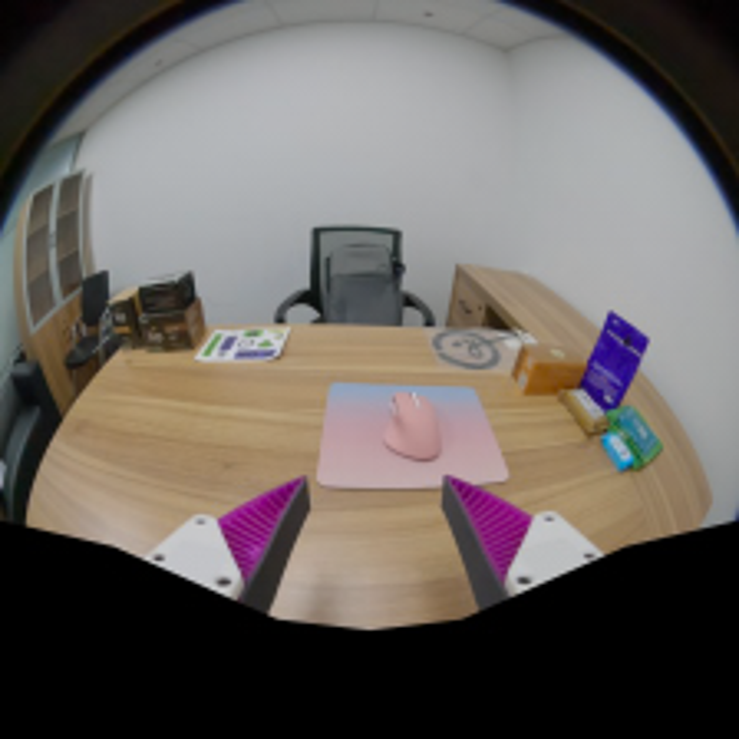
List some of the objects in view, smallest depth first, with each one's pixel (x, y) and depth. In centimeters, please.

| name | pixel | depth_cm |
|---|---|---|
| pink computer mouse | [414, 430] | 38.1 |
| pink blue mouse pad | [351, 450] | 38.2 |
| brown small package | [582, 407] | 42.6 |
| black brown box | [539, 367] | 46.9 |
| black brown box | [173, 291] | 49.7 |
| black brown box | [173, 328] | 53.4 |
| white printed paper | [249, 341] | 61.0 |
| gray backpack | [364, 288] | 116.9 |
| black office chair | [324, 239] | 123.6 |

